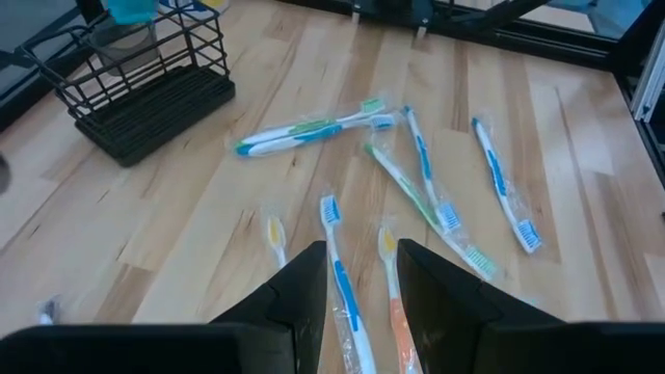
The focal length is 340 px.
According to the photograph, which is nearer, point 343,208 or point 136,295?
point 136,295

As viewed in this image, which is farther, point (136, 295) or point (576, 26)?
point (576, 26)

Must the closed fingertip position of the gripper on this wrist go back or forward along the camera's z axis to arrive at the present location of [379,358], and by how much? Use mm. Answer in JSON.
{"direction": "forward", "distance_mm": 147}

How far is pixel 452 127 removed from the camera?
0.415 metres

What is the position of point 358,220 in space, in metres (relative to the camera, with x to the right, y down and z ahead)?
(0.023, 0.030, 0.326)

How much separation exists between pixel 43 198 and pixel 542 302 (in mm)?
463

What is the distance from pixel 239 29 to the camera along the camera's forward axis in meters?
0.494

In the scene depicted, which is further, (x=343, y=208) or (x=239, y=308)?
(x=343, y=208)

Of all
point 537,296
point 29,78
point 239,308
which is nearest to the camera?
point 239,308

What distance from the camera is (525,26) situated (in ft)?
1.760

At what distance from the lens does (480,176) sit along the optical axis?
0.373 metres

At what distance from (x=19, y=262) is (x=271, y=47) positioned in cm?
37.2

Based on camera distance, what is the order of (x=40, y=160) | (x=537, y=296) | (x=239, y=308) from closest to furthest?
(x=239, y=308), (x=537, y=296), (x=40, y=160)

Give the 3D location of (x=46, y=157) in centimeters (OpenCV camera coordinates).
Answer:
(-29.0, -3.3, 33.4)

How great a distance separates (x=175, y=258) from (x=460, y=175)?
29.8cm

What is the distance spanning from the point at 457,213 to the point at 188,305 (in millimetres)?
260

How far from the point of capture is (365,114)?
40.2cm

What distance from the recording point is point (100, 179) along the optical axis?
1.070 feet

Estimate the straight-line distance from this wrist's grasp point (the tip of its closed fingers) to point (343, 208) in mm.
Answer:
223

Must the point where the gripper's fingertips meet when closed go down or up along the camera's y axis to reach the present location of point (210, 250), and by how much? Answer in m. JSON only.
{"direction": "down", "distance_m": 0.034}

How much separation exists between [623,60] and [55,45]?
792 mm

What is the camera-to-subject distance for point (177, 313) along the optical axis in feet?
0.860

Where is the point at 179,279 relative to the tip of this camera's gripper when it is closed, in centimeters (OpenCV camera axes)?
(-13.9, 5.5, 16.8)

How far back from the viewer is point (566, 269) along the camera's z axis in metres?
0.316

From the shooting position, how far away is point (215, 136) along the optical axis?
1.217ft

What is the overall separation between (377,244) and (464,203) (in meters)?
0.109

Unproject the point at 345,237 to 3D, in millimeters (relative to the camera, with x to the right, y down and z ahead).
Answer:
(10, 44, 314)
